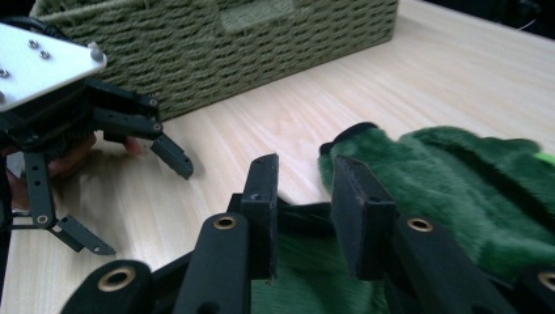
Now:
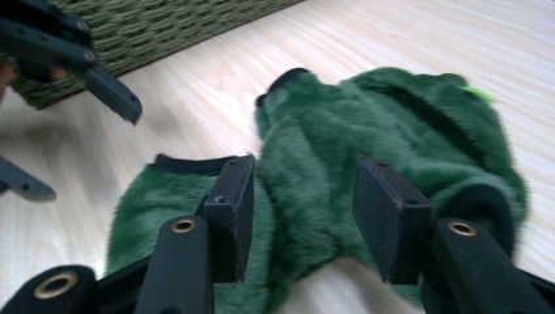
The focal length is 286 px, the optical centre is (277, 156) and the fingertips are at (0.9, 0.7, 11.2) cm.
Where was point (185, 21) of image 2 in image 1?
[248, 68]
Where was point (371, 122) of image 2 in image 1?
[444, 185]
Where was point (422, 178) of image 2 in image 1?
[507, 255]
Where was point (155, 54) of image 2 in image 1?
[218, 96]
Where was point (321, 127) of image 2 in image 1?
[394, 189]
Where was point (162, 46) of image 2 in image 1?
[226, 89]
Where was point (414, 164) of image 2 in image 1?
[497, 238]
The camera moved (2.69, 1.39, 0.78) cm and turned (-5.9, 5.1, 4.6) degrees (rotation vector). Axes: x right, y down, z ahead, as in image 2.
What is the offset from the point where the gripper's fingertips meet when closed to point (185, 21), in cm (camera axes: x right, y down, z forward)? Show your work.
Match in image 1: (248, 68)
Lens distortion: small
With the camera's turn undone = (248, 68) rotated by (5.9, -5.1, -4.6) degrees = (212, 37)
Parallax in x = 212 - 185 = 27 px
Pixels from centre = 212 - 277 = -65 px
Depth = (focal length * move right - pixels from centre * move ahead) / parallax = (286 * 2.69 - (-65) * 0.78) / 27 = (769.34 - (-50.7)) / 27 = 820.04 / 27 = 30.4 cm
Right of the camera ~ -9.9 cm
Down from the camera ~ -14.5 cm
Offset = (right, down, depth) - fingertips = (-9.9, -14.5, 30.4) - (0.9, 0.7, 11.2) = (-10.8, -15.2, 19.2) cm
Between the fingers? no
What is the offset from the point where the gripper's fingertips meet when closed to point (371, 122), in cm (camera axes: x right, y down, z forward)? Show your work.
Match in image 1: (444, 185)
Lens distortion: small
With the camera's turn undone = (444, 185) rotated by (5.9, -5.1, -4.6) degrees = (412, 143)
Parallax in x = 412 - 371 = 41 px
Pixels from centre = 412 - 277 = 135 px
Depth = (focal length * move right - pixels from centre * move ahead) / parallax = (286 * 2.69 - 135 * 0.78) / 41 = (769.34 - 105.3) / 41 = 664.04 / 41 = 16.2 cm
Right of the camera = (x - centre x) * depth / focal length = (371 - 277) * 16.2 / 286 = 5.3 cm
Down from the camera = (y - centre y) * depth / focal length = (122 - 156) * 16.2 / 286 = -1.9 cm
Offset = (right, down, depth) - fingertips = (5.3, -1.9, 16.2) - (0.9, 0.7, 11.2) = (4.4, -2.6, 5.0) cm
Between the fingers? no
